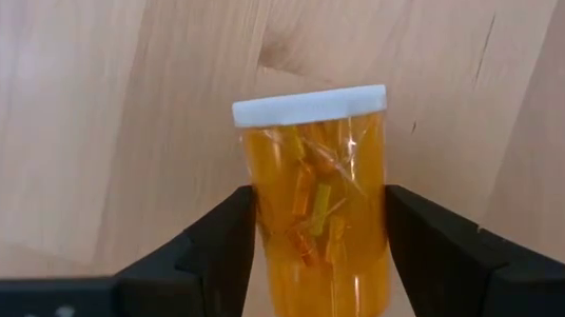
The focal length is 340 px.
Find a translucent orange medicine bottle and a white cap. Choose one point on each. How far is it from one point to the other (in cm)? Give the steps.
Translucent orange medicine bottle: at (311, 132), depth ~ 8.9 cm
White cap: at (332, 104), depth ~ 8.8 cm
Offset across the image ~ 0.9 cm
Depth offset = 8.9 - 8.8 = 0.1 cm
Straight-line distance = sqrt(offset across the image**2 + depth offset**2) = sqrt(0.9**2 + 0.1**2) = 0.9 cm
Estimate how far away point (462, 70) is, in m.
0.109
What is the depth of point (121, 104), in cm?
11.9
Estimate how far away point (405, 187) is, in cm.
11.6
